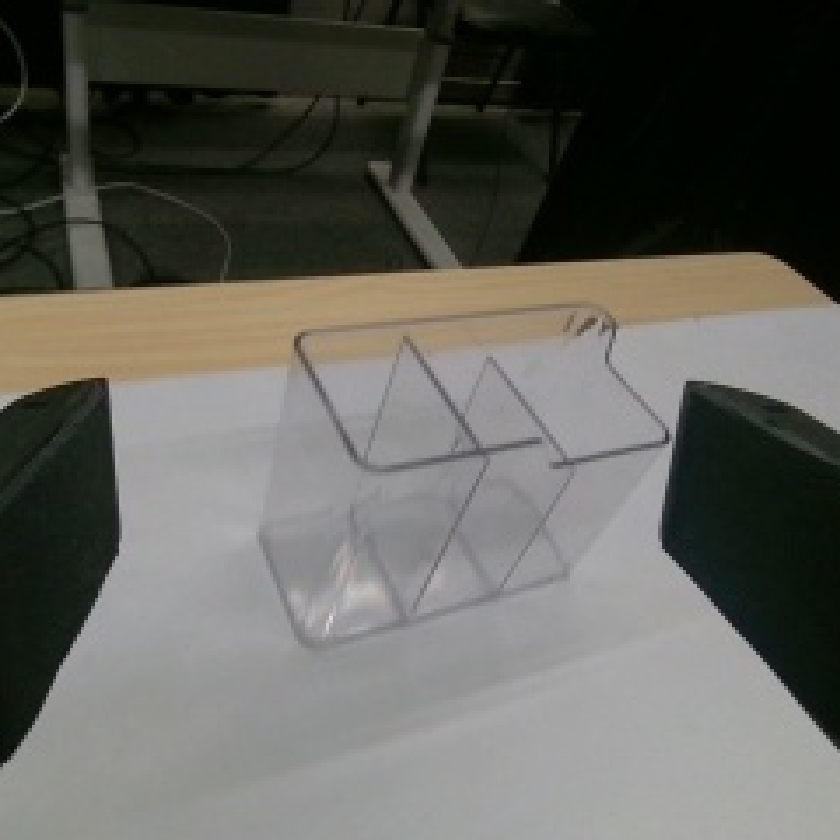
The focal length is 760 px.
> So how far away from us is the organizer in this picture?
226 millimeters
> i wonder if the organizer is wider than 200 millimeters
no
